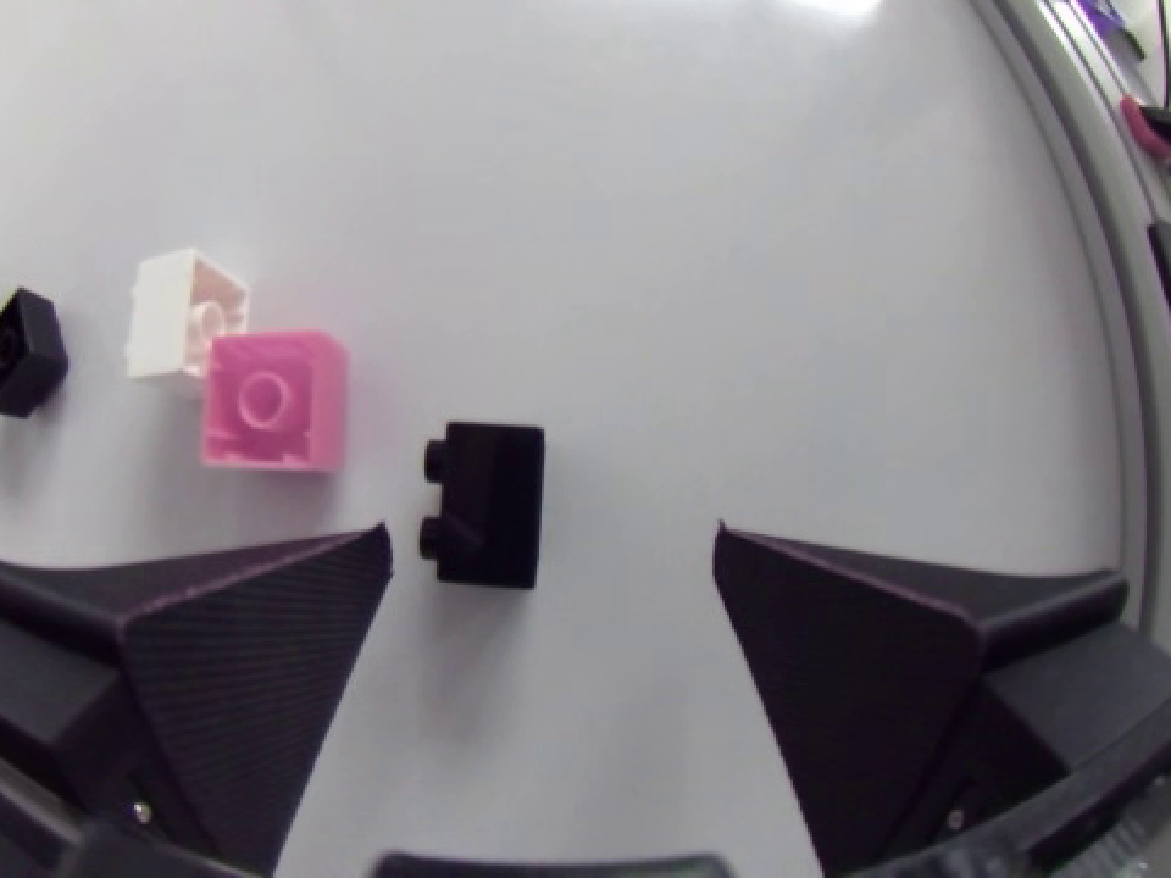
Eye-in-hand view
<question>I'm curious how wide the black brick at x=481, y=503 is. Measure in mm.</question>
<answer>19 mm</answer>
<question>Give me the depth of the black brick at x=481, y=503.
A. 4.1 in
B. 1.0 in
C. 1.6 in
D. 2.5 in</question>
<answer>A</answer>
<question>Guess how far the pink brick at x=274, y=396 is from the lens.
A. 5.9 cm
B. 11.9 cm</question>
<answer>B</answer>
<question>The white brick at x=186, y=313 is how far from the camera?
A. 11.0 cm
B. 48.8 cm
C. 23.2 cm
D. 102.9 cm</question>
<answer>A</answer>
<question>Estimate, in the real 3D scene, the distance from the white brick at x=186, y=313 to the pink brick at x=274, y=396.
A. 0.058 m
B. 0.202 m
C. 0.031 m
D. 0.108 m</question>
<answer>C</answer>
